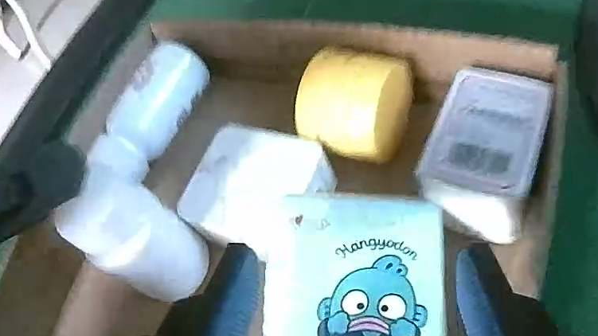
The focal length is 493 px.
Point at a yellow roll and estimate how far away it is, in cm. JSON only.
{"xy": [351, 105], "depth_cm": 17.8}
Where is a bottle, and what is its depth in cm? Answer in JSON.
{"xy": [140, 240], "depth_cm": 16.1}
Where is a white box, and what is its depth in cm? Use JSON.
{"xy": [255, 181], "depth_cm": 18.1}
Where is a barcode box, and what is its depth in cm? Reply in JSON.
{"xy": [488, 141], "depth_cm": 15.1}
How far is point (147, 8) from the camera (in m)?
0.32
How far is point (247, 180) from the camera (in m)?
0.18
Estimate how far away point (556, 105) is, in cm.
15.2
